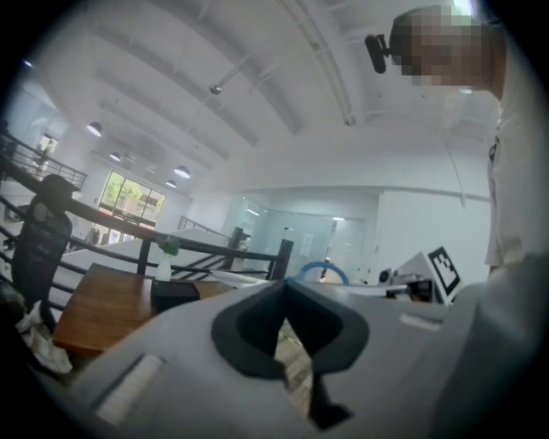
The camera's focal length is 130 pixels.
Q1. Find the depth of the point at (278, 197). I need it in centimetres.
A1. ~521.7 centimetres.

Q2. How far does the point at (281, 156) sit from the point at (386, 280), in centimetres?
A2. ~295.5 centimetres.

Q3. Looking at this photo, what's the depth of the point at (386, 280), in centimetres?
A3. ~14.7 centimetres.

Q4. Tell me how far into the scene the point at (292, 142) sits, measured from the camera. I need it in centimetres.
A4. ~268.8 centimetres.

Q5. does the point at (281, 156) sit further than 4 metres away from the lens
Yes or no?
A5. No.

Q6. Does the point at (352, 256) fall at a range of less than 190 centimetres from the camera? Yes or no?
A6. No.

